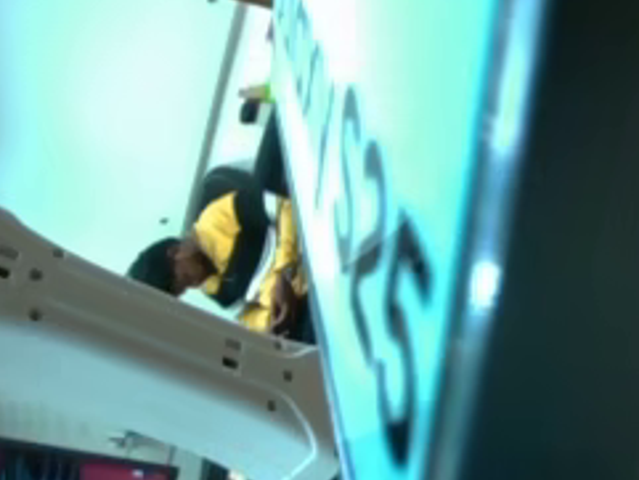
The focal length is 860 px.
Relative to the camera, the spot at pixel (x=91, y=173) sits at a depth of 9 feet.
From the viewpoint of this photo, the spot at pixel (x=19, y=120) is 9 feet away.
Judging by eye, the spot at pixel (x=197, y=176) is 9 feet from the camera.
Of the two, the spot at pixel (x=46, y=306) and the spot at pixel (x=112, y=186), the farther is the spot at pixel (x=112, y=186).
Taking depth into account, the spot at pixel (x=91, y=173) and the spot at pixel (x=19, y=120) are 1 foot apart.
The estimated depth of the spot at pixel (x=70, y=202) from the camera is 10 feet.
Along the camera's viewing axis, the spot at pixel (x=54, y=38) is 9 feet out.
The distance of the spot at pixel (x=54, y=38) from the spot at pixel (x=46, y=306) is about 8 feet.
